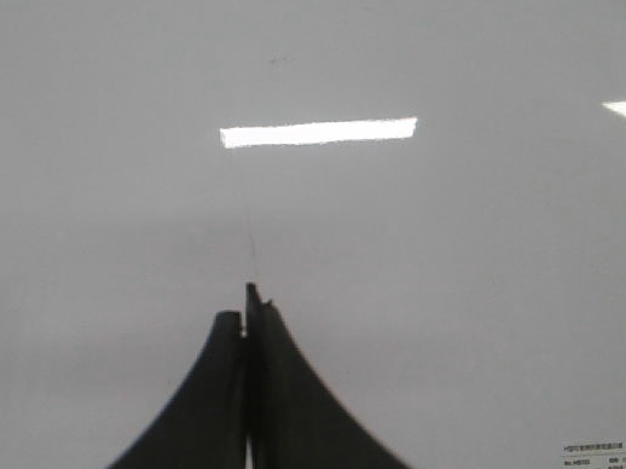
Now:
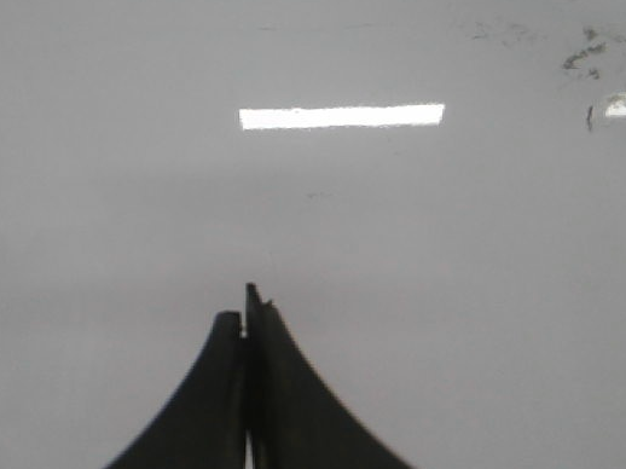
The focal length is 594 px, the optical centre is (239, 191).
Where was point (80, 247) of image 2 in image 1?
[8, 133]
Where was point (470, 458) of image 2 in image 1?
[464, 360]
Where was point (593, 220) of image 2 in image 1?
[589, 76]
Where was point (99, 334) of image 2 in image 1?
[33, 235]
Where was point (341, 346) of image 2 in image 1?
[312, 235]
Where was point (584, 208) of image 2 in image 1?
[578, 63]
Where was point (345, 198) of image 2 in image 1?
[311, 64]
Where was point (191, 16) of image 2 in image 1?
out of view
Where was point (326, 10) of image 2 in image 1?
out of view
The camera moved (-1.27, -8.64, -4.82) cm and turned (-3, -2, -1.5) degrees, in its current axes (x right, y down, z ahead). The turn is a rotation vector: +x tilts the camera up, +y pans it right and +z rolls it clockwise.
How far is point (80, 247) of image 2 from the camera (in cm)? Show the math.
In image 1: (8, 133)
Lens distortion: small
With the camera's turn undone = (8, 133) rotated by (3, 2, 1.5) degrees = (32, 97)
Shift in y = 97 - 247 = -150 px
Pixels from centre = 97 - 191 = -94 px
Depth = (focal length × move down - pixels from centre × move ahead) / shift = (594 × (-8.64) - (-94) × (-4.82)) / (-150) = (-5132.16 - 453.08) / (-150) = -5585.24 / (-150) = 37.2 cm
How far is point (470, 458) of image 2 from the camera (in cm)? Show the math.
In image 1: (464, 360)
Lens distortion: small
With the camera's turn undone = (464, 360) rotated by (3, 2, 1.5) degrees = (481, 335)
Shift in y = 335 - 458 = -123 px
Pixels from centre = 335 - 191 = 144 px
Depth = (focal length × move down - pixels from centre × move ahead) / shift = (594 × (-8.64) - 144 × (-4.82)) / (-123) = (-5132.16 - (-694.08)) / (-123) = -4438.08 / (-123) = 36.1 cm
